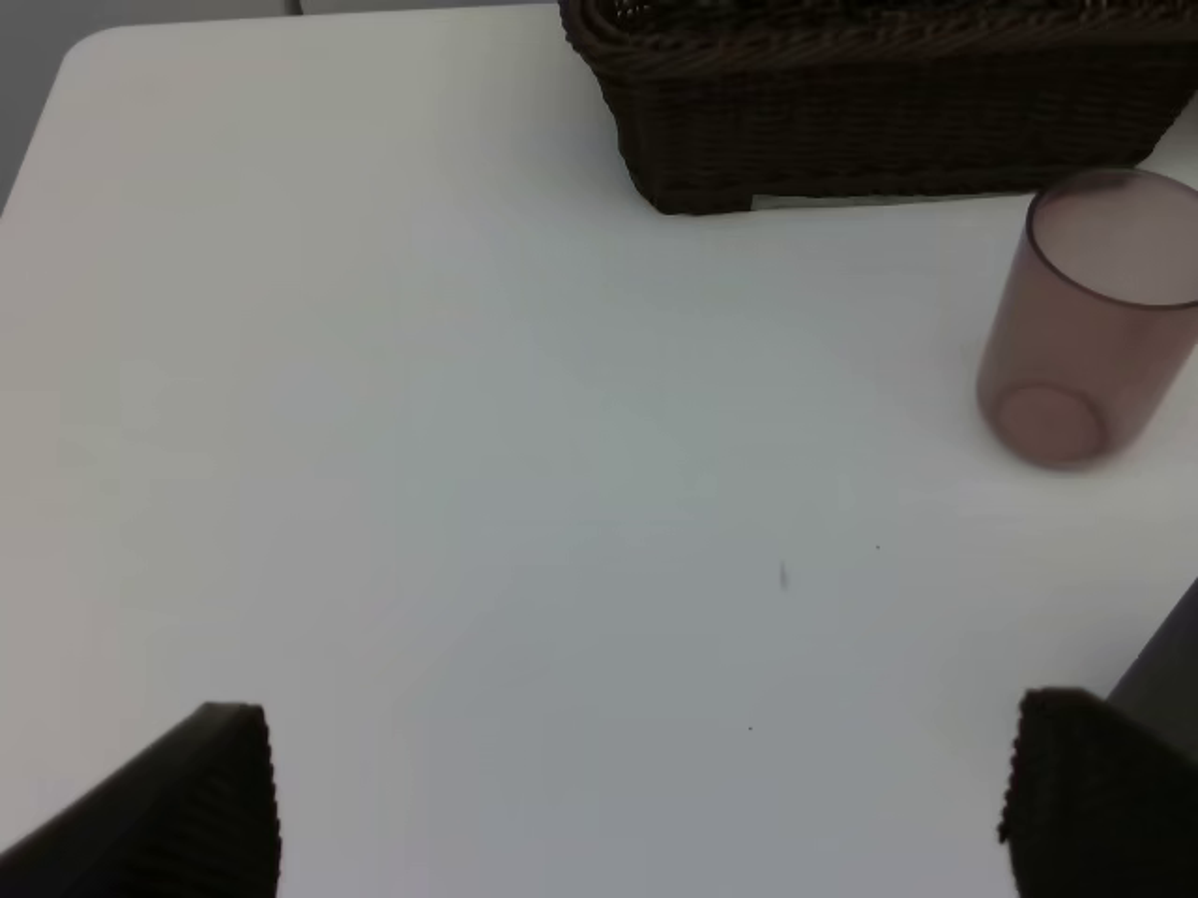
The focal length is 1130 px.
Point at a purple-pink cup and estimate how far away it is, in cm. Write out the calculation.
Position in the image: (1088, 320)
Edge pixels: (1051, 469), (1145, 173)
Size in pixels = √((1145 - 1051)² + (469 - 173)²) = 311 px
Physical size ≈ 11.7 cm
Distance = focal length × physical size / size in pixels = 1130 × 11.7 / 311 = 42.5 cm
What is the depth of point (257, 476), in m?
0.471
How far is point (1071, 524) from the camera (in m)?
0.446
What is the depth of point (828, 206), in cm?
56.4
